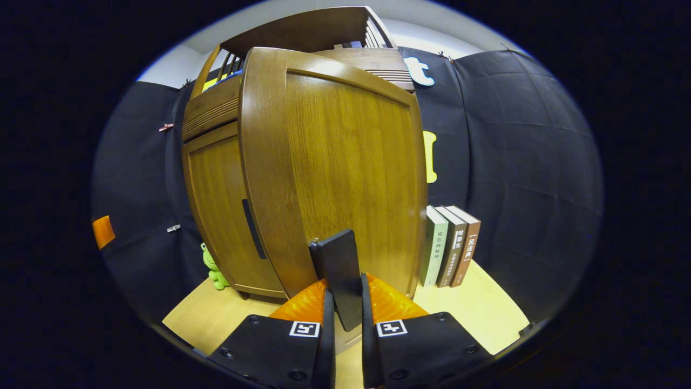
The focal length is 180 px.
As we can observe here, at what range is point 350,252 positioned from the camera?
0.128 meters

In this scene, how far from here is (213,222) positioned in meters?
0.345

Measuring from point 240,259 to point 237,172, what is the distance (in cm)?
26.4

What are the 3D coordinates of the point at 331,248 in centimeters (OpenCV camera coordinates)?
(-1.0, 4.0, 11.6)

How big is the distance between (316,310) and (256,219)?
0.076 m

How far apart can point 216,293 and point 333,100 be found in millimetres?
853

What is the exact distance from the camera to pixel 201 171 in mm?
305

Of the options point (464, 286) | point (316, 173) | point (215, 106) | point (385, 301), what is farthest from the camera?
point (464, 286)

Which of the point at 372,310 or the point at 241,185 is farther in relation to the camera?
the point at 241,185

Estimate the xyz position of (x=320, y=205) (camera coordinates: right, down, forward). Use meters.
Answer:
(-0.022, 0.007, 0.147)

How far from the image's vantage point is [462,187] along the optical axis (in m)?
0.905

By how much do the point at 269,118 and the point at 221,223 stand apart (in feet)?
1.252

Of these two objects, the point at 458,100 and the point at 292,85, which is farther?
the point at 458,100

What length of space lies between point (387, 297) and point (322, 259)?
0.177 feet

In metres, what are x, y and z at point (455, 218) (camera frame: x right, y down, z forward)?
(0.319, 0.064, 0.429)

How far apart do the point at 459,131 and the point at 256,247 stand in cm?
116.7

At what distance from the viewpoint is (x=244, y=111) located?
8.3 cm

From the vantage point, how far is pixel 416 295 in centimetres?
45.8

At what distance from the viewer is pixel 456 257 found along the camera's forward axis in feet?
1.367

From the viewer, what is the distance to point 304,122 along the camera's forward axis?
5.04 inches

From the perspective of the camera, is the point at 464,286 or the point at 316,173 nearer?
the point at 316,173

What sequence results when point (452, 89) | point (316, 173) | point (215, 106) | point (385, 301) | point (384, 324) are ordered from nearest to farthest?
point (384, 324) → point (385, 301) → point (316, 173) → point (215, 106) → point (452, 89)

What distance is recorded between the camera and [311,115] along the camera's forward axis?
0.131 m
